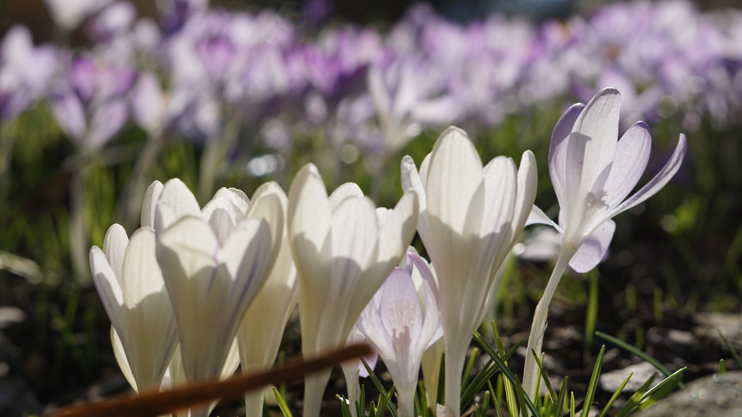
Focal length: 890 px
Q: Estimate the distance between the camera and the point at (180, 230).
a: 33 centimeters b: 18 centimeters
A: b
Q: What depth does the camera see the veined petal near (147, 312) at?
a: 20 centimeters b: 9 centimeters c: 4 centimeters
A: a
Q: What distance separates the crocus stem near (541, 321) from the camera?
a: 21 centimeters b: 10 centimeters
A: a
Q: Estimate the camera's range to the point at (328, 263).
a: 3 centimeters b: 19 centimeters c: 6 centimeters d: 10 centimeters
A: b
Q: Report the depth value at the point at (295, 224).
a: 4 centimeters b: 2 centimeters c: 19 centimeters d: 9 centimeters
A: c
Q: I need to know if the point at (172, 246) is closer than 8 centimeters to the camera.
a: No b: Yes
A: a
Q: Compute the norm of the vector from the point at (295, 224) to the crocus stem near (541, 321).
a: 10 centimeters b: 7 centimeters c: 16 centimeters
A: b
